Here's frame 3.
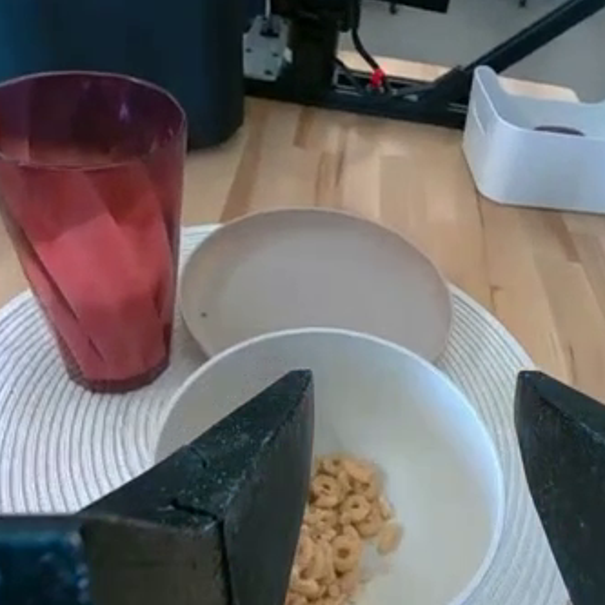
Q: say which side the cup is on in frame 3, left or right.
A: left
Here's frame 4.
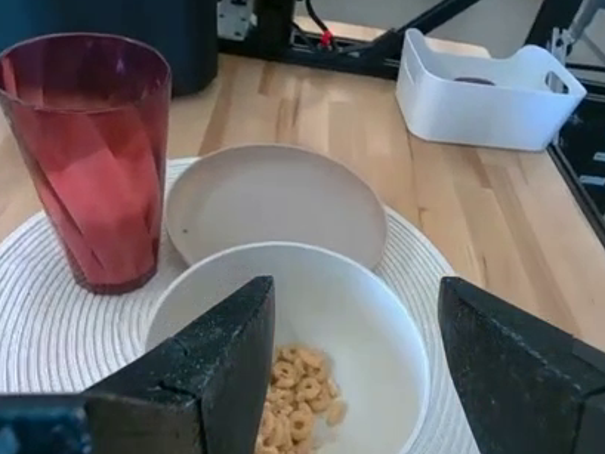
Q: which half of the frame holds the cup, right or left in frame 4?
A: left
